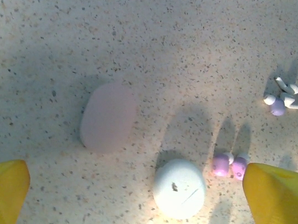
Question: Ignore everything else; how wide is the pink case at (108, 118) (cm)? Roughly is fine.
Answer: 5 cm

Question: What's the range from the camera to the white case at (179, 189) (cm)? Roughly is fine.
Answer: 18 cm

